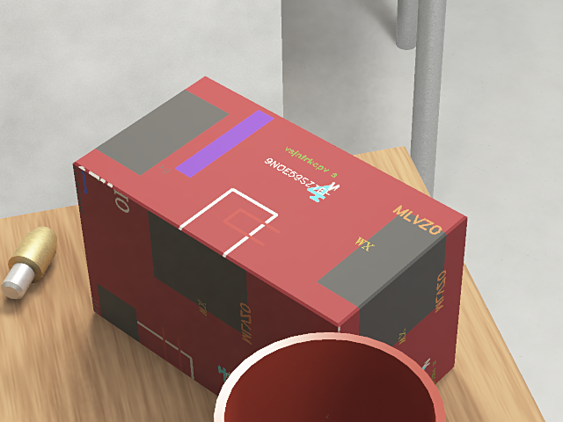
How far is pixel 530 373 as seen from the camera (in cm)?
154.4

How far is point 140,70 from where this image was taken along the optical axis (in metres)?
0.955

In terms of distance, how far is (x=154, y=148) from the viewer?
0.556 m

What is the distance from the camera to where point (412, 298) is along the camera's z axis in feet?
1.708

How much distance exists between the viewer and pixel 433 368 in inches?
22.17

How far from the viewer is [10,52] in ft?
3.021

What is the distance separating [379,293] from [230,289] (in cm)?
5.5

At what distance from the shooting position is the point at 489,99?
1.890 metres

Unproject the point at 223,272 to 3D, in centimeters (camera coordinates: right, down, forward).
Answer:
(-2.0, 2.2, 51.9)

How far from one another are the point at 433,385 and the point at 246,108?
161 mm

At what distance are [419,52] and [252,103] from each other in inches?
37.83

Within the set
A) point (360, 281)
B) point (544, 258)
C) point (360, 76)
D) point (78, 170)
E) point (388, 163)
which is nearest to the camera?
point (360, 281)

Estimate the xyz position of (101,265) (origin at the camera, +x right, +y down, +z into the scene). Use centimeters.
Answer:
(-7.0, 2.1, 57.8)

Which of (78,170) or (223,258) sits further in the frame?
(78,170)

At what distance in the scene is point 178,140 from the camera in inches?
22.03

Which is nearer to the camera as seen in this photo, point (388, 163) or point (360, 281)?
point (360, 281)

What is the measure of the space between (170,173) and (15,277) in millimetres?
97
